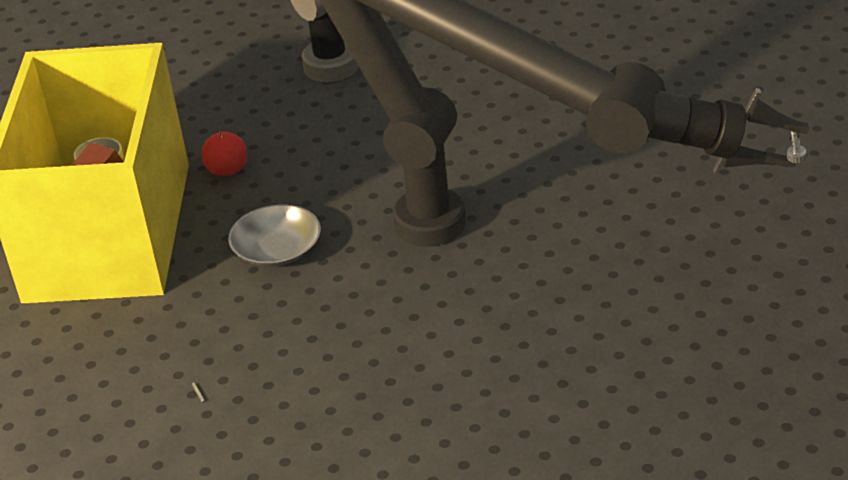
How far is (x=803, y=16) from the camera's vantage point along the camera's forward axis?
8.695 feet

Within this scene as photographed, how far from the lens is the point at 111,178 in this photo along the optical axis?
6.931 feet

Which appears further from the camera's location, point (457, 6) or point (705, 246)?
point (705, 246)

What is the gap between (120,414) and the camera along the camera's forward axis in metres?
2.065

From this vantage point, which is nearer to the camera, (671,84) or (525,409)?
(525,409)

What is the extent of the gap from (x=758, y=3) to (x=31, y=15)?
1260 millimetres

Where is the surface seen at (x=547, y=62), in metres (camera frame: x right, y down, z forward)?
(0.149, -0.214, 1.955)

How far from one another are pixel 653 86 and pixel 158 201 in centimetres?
72.3

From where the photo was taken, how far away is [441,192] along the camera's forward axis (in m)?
2.245

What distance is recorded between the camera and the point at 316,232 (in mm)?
2282

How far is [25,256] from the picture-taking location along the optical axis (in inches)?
86.52

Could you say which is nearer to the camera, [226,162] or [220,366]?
[220,366]

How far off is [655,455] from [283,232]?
669 mm

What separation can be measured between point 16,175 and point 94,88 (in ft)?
0.975

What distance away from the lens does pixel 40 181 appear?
2.116 meters

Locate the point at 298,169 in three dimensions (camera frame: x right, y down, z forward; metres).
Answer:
(-0.189, -0.106, 2.440)

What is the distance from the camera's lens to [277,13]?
2.795m

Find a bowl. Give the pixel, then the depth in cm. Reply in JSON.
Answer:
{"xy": [274, 235], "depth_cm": 231.5}
